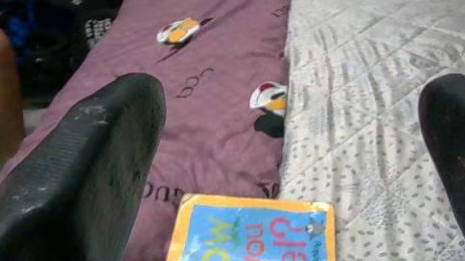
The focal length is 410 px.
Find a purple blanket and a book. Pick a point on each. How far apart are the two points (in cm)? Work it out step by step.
Purple blanket: at (200, 23), depth ≈ 88.6 cm
Book: at (245, 256), depth ≈ 43.5 cm
Difference in the image plane ≈ 32.6 cm
Depth difference = 88.6 - 43.5 = 45.1 cm
Distance = √(difference in the image plane² + depth difference²) = √(32.6² + 45.1²) = 55.6 cm
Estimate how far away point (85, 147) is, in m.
0.06
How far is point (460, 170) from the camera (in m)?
0.08
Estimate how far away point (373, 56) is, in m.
0.74
